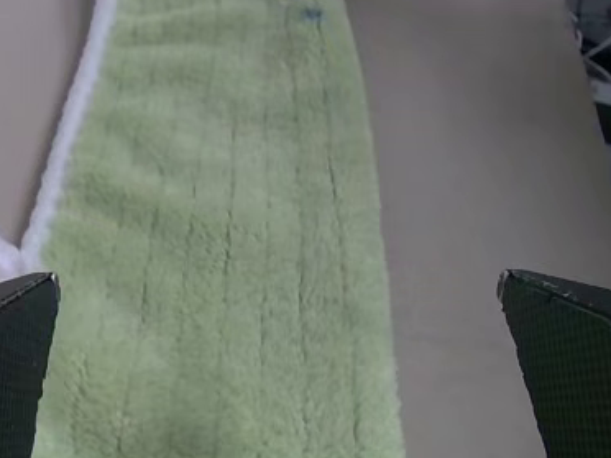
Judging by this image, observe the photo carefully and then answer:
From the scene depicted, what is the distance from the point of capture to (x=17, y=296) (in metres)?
0.083

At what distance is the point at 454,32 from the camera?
0.964 ft

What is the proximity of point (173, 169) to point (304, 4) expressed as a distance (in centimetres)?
11.9

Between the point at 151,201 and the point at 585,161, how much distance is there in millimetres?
157

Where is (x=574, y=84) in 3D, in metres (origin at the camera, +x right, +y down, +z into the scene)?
(0.108, -0.059, 0.279)

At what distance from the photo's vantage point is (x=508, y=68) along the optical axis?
28.1cm

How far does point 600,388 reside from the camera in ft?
0.263

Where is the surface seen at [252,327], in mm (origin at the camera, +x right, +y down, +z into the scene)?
(-15, 27, 178)

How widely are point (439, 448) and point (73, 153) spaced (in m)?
0.143

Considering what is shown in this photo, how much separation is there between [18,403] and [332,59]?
8.22 inches

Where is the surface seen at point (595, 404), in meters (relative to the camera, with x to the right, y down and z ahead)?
(0.034, 0.021, 0.081)

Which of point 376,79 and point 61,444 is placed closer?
point 61,444

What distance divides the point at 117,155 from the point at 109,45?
0.222 ft

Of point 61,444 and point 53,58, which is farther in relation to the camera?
point 53,58

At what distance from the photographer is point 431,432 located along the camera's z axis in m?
0.166

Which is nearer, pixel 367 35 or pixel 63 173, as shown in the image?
pixel 63 173

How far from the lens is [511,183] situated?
0.233 meters

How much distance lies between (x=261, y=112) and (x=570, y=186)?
11.0 centimetres

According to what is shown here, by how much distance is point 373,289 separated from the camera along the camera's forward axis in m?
0.193

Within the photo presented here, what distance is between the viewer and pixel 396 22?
293 millimetres

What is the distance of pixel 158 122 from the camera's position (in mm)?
223
